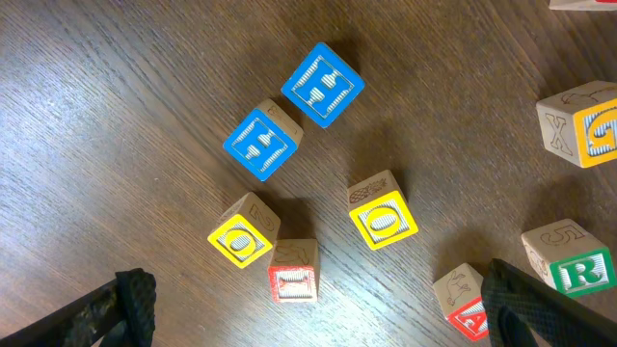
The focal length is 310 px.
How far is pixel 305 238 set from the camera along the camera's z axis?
0.22 metres

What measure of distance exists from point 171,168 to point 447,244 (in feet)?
0.64

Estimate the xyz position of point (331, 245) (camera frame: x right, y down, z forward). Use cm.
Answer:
(1.6, 5.1, 22.3)

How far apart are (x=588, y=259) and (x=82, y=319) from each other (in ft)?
0.76

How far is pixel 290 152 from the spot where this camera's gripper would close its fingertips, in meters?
0.08

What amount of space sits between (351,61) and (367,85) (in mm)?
16

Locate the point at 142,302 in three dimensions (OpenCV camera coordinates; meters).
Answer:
(-0.044, 0.034, 0.081)

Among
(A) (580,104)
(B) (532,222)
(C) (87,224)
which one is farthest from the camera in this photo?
(C) (87,224)

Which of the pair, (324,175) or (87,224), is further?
(87,224)

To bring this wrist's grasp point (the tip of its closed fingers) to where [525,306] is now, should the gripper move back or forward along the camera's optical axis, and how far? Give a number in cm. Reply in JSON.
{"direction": "back", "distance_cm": 2.6}

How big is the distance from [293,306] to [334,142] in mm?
140

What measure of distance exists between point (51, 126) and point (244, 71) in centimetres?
14.0

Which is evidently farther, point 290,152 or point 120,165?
point 120,165

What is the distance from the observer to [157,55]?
0.602ft

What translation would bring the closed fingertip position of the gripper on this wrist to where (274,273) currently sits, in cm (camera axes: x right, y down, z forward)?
(-2.1, 3.0, 10.5)

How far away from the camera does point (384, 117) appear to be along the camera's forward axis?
7.28 inches

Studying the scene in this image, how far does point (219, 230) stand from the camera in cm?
18.9

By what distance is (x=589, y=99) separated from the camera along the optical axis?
0.15 m

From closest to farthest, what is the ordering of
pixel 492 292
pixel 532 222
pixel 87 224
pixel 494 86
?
1. pixel 492 292
2. pixel 494 86
3. pixel 532 222
4. pixel 87 224

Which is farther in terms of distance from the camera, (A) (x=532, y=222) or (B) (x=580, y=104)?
(A) (x=532, y=222)

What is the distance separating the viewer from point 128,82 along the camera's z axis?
19.2cm

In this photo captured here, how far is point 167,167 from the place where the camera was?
0.693 ft

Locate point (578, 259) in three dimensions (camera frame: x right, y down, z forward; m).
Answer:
(0.152, 0.048, 0.174)

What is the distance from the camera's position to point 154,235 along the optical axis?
23.5 cm

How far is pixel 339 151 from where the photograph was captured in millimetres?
196

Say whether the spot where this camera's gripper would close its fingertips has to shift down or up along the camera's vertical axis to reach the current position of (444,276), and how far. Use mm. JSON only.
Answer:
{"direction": "down", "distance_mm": 40}

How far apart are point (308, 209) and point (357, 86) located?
9.5cm
